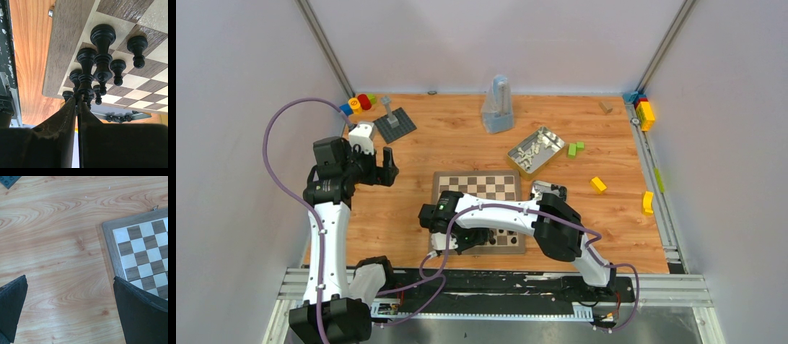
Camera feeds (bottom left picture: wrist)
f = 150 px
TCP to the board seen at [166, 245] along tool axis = 16.6 cm
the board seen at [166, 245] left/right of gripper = right
